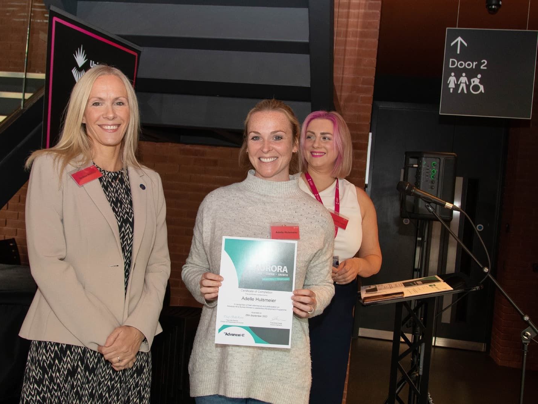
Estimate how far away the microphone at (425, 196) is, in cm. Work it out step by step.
Edge pixels: (397, 184), (461, 211)
Actual span parallel to the image plane ≈ 37.1 cm
Span in pixels = sqrt((461 - 397)^2 + (211 - 184)^2) = 69 px
Focal length ≈ 560 px
Distance = focal length * actual span / span in pixels = 560 * 37.1 / 69 = 301.1 cm
